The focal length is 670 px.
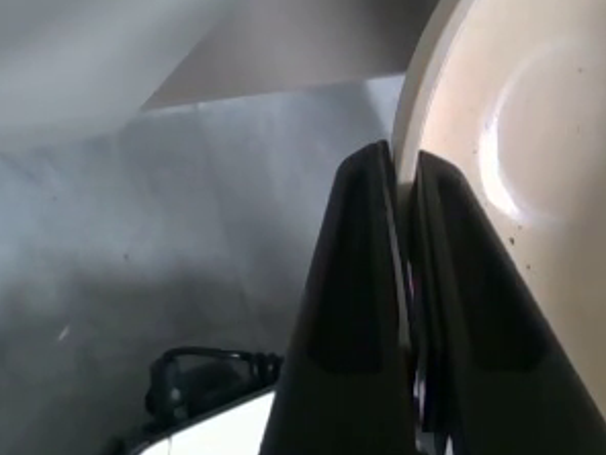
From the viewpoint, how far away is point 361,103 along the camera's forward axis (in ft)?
2.830

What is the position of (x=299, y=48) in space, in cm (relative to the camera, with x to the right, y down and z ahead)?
(-0.3, -19.0, 69.8)

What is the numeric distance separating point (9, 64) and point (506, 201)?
0.279 m

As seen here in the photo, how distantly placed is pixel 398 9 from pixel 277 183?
0.251 metres

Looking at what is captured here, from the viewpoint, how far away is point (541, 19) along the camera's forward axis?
138mm

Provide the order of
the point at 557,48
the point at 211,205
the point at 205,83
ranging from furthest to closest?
the point at 211,205 > the point at 205,83 > the point at 557,48

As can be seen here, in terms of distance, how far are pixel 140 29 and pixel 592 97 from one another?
26.3cm

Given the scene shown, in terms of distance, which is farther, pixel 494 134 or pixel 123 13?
pixel 123 13

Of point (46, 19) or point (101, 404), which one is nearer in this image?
point (46, 19)

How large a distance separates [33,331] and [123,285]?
0.323ft

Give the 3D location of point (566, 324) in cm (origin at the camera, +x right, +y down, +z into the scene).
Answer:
(6.5, 2.4, 16.1)

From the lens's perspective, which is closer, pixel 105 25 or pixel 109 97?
pixel 105 25

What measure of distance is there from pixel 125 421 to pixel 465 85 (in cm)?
68.1

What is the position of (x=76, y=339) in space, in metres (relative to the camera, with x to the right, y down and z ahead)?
(-0.235, 0.116, 0.717)

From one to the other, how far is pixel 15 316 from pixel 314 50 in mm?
409

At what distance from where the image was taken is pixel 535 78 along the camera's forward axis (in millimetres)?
146

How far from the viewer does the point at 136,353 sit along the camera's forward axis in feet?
2.439

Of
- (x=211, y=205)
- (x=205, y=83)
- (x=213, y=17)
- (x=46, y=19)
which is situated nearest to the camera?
(x=46, y=19)

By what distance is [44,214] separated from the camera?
27.70 inches

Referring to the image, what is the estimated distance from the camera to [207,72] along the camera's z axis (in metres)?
0.647

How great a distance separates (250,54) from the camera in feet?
2.201

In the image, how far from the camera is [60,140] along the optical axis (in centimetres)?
56.9

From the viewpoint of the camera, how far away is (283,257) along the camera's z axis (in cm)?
82.3
